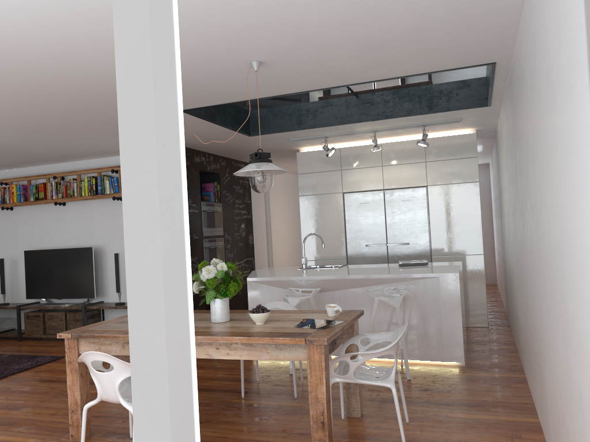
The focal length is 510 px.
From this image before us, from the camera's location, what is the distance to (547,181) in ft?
7.55

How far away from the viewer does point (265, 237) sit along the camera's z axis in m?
9.21

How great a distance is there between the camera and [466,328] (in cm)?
635

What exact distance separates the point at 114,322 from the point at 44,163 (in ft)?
14.6

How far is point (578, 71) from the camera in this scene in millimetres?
1520

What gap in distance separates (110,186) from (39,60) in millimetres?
3853

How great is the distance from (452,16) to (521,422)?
102 inches

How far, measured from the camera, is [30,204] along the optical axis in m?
7.40

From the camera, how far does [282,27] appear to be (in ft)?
9.60

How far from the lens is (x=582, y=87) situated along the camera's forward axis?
4.83ft

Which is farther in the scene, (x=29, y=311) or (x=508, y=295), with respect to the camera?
(x=29, y=311)

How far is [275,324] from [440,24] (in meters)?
2.11

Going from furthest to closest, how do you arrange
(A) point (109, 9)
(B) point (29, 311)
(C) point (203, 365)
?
1. (B) point (29, 311)
2. (C) point (203, 365)
3. (A) point (109, 9)

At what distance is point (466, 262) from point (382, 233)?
1.12m

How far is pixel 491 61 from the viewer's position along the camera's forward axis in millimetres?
3780

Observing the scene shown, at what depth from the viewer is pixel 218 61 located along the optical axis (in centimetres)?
345

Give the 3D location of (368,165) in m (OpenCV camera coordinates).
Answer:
(0.99, -0.75, 6.87)

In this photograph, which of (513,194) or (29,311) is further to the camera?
(29,311)

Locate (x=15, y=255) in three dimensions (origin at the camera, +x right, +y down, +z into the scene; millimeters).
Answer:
(-4203, 525, 7692)

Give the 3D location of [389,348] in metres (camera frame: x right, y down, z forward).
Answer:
(0.58, 0.78, 3.10)

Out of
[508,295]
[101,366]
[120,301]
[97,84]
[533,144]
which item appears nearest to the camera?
[533,144]

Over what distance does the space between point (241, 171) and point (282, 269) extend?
105 inches

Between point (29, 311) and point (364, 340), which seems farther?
point (29, 311)
